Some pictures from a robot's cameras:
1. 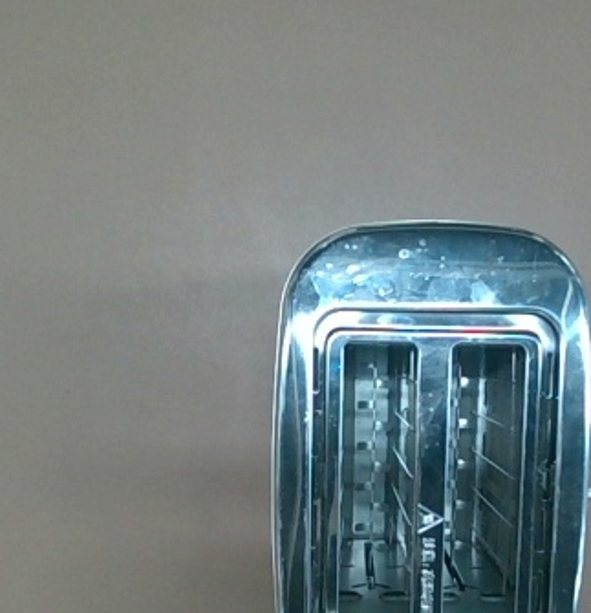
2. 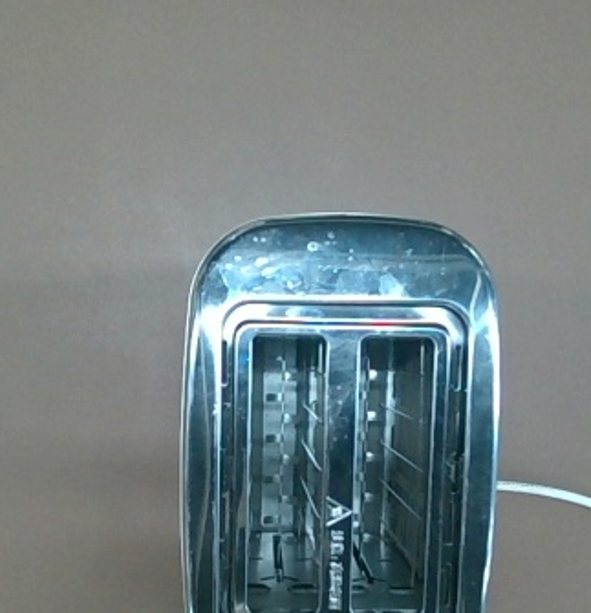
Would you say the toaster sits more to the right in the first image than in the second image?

yes

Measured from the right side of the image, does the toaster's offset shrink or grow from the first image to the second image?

grow

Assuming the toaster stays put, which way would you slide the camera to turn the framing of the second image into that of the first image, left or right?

left

